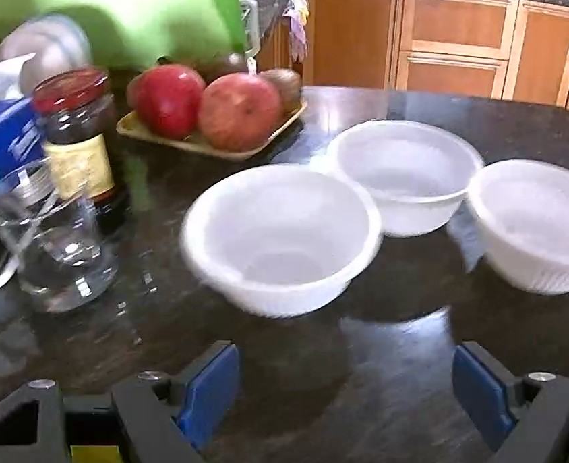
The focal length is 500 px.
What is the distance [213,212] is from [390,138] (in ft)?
0.591

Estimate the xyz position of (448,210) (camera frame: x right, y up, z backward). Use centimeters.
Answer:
(12.2, 1.6, -36.1)

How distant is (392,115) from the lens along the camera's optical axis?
22.56 inches

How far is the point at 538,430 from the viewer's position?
0.071 m

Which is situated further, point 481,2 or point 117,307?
point 481,2

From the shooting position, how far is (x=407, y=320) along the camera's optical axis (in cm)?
33.4

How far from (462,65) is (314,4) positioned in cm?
85.0

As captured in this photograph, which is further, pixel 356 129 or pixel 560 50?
pixel 560 50

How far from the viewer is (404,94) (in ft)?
2.033

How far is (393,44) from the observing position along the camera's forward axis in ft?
7.996

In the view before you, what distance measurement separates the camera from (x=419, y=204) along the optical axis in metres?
0.347

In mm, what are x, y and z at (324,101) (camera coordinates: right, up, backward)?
(48, 160, -604)

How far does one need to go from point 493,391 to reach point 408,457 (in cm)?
18.6

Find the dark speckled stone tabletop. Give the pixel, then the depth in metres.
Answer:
(410, 402), 0.282 metres

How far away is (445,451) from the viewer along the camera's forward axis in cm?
25.5

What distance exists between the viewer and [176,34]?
24.43 inches

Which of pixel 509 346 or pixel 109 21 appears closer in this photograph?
pixel 509 346

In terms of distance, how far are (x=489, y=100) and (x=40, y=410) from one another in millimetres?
647
